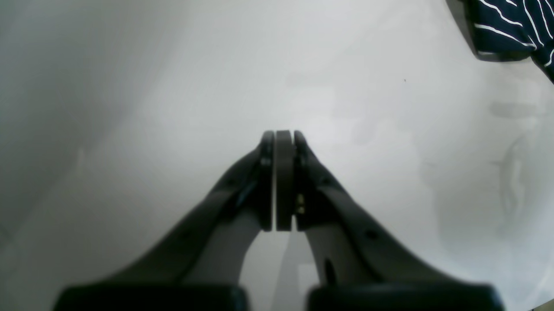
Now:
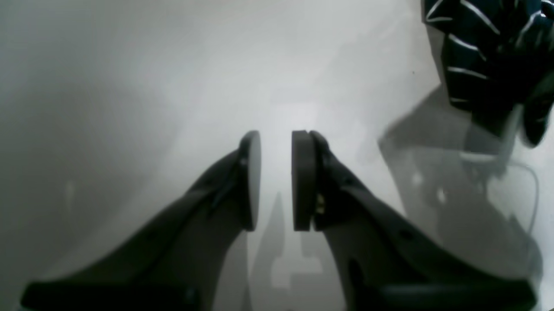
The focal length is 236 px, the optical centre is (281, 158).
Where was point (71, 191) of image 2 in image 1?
[108, 209]
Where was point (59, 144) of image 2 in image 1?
[95, 167]
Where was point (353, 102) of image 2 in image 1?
[351, 112]
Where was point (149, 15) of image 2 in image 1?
[165, 50]
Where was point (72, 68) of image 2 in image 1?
[103, 101]
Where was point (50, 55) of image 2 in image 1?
[84, 91]
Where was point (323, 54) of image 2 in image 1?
[321, 70]
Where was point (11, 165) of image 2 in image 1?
[56, 188]
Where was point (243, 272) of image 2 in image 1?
[261, 272]
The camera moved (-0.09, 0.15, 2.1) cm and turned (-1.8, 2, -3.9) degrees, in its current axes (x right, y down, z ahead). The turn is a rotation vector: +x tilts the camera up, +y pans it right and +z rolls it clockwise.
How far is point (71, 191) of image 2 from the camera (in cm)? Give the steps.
In image 1: (108, 209)
Lens distortion: small
With the camera's turn undone = (108, 209) rotated by (1.8, -2, 3.9) degrees = (93, 190)
Shift in x = 93 - 71 = 22 px
Pixels from centre = 93 - 281 = -188 px
Depth = (focal length × move right - pixels from centre × move ahead) / shift = (236 × (-0.09) - (-188) × 2.1) / 22 = (-21.24 - (-394.8)) / 22 = 373.56 / 22 = 17.0 cm
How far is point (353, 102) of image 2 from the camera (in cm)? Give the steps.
In image 1: (351, 112)
Lens distortion: small
With the camera's turn undone = (351, 112) rotated by (1.8, -2, 3.9) degrees = (346, 109)
Shift in x = 346 - 353 = -7 px, too small to triangulate
Estimated depth ≈ 20.9 cm
